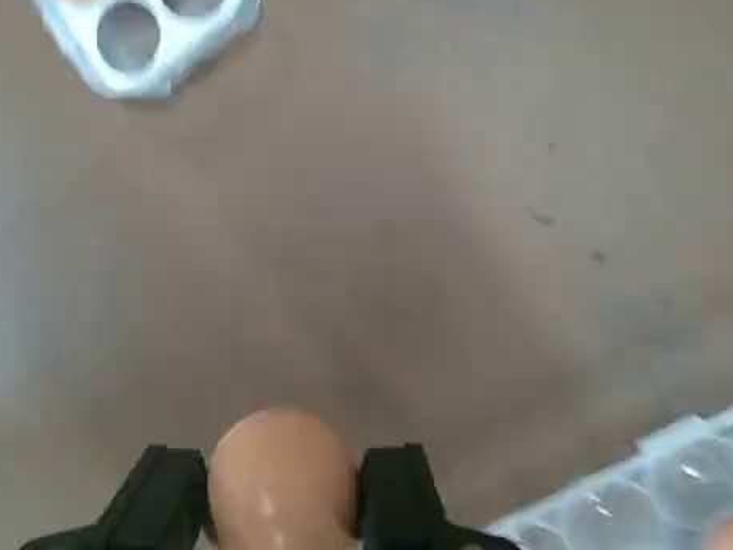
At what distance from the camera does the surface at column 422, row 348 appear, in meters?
Approx. 0.346m.
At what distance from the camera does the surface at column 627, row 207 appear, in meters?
Approx. 0.317m.
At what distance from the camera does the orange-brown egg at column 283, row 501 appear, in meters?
Approx. 0.124m.
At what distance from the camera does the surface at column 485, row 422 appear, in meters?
Approx. 0.347m.
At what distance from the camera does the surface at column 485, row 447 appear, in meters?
Approx. 0.349m.
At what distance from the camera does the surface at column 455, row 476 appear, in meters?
Approx. 0.354m.
